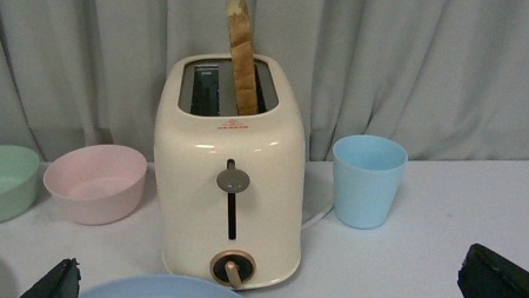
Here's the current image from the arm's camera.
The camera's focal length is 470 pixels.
I'd like to know the width of the blue cup located at <360, 200>. Report lengths in inches. Reply in plain English.
=> The blue cup located at <360, 200> measures 2.5 in across.
I'd like to know the width of the pink bowl located at <96, 183>. Report lengths in inches. Reply in plain English.
=> The pink bowl located at <96, 183> measures 4.4 in across.
What's the overall length of the blue cup located at <360, 200>? Report lengths in inches. Reply in plain English.
=> The longest side of the blue cup located at <360, 200> is approximately 3.9 in.
Guess how far the toaster located at <229, 169> is from the lens. Report lengths in inches. Reply in plain English.
=> The camera sees the toaster located at <229, 169> at a depth of 13.7 in.
